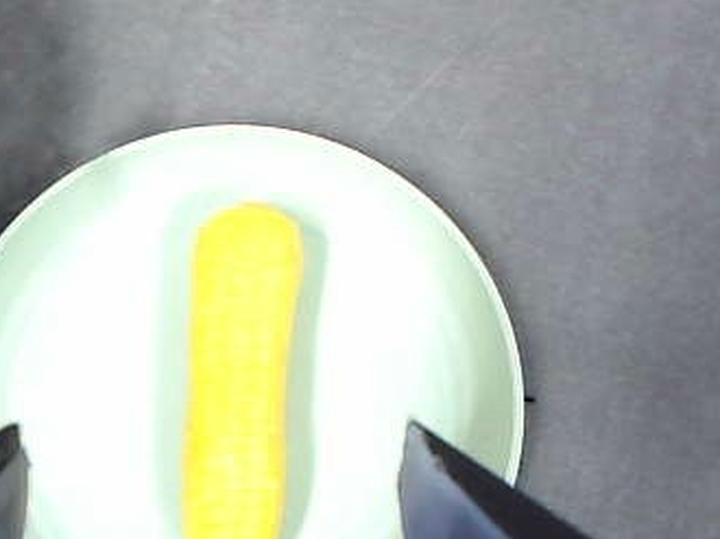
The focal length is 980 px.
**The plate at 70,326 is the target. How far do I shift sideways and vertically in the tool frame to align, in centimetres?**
The gripper should go 5.4cm to the left and 8.4cm down.

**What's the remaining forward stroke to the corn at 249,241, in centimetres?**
The corn at 249,241: 20.0cm.

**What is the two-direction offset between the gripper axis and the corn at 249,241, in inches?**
To line the gripper up with the corn at 249,241 in its own frame, it should move 0.5in to the right and 1.7in down.

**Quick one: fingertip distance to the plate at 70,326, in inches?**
About 9.4in.

